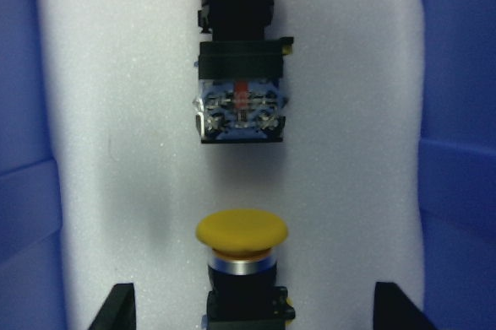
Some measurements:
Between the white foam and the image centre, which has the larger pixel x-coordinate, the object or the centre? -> the centre
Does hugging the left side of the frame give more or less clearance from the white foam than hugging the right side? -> less
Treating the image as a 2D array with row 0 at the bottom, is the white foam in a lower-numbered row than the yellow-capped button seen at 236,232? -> no
